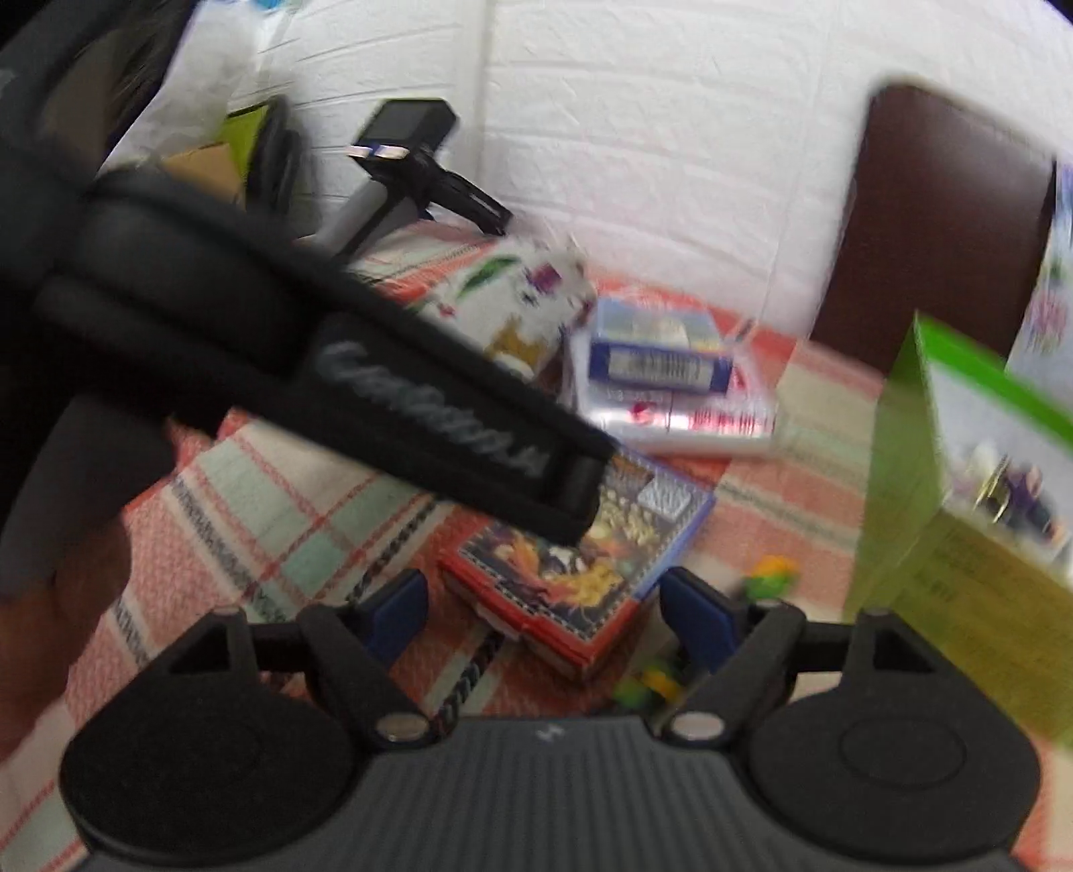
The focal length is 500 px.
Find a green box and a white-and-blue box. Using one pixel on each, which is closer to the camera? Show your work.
Green box: at (955, 573), depth ~ 11.2 cm
White-and-blue box: at (676, 349), depth ~ 19.0 cm
Comparison: 11.2 < 19.0
Answer: green box
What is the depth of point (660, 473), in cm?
19.0
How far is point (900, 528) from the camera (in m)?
0.138
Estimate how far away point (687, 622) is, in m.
0.119
